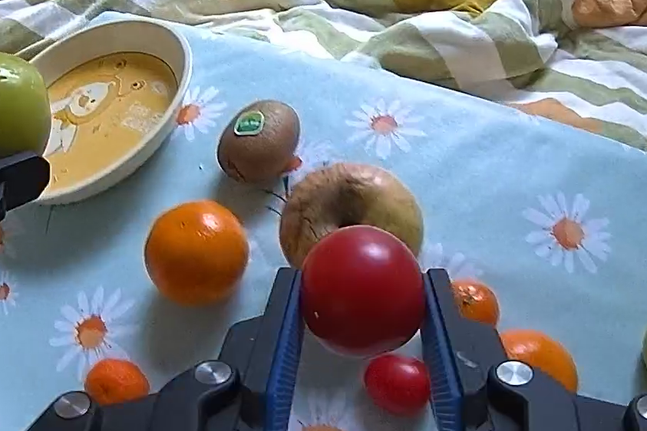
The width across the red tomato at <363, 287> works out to 1.2 inches.
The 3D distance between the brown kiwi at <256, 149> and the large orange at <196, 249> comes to 3.2 inches.
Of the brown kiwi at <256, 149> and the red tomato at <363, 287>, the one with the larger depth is the brown kiwi.
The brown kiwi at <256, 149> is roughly 1.9 inches across.
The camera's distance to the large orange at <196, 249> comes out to 8.9 inches.
